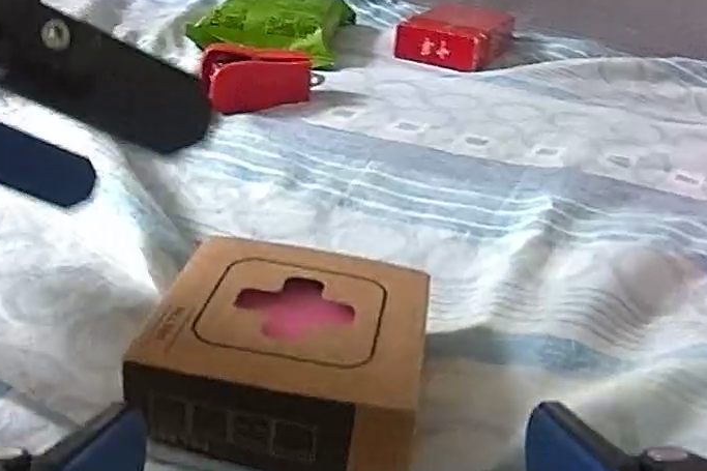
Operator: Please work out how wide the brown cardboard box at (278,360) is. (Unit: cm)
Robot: 6.2 centimeters.
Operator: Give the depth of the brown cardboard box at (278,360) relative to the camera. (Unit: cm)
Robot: 16.4 centimeters.
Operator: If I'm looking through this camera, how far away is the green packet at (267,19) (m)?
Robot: 0.435 meters.
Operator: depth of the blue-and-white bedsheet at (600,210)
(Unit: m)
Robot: 0.280 meters.
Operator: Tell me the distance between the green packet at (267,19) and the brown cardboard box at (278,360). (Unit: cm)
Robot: 31.3 centimeters.
